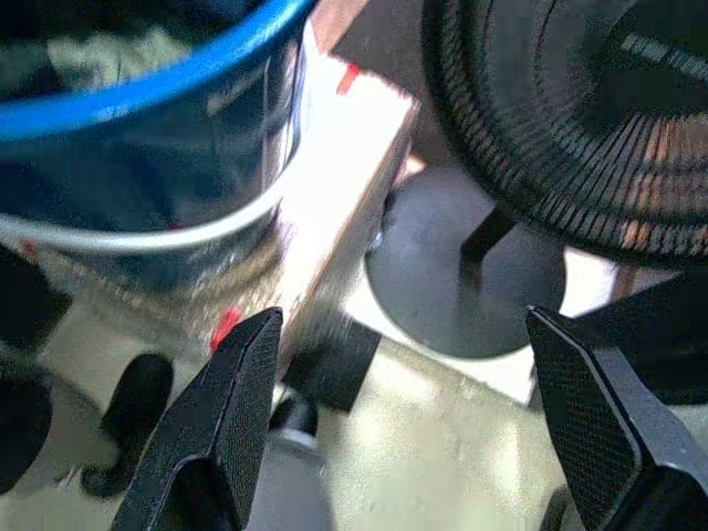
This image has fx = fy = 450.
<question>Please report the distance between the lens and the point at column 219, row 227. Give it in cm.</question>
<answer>Roughly 27.2 cm</answer>
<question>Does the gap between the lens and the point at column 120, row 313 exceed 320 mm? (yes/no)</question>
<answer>Yes</answer>
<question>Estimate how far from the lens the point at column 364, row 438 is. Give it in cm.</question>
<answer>Roughly 67.8 cm</answer>
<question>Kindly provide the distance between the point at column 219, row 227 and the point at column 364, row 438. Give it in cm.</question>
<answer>Roughly 50.9 cm</answer>
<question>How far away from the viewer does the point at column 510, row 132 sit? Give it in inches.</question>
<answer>Roughly 14.6 in</answer>
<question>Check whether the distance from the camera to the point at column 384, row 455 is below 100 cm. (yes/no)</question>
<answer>Yes</answer>
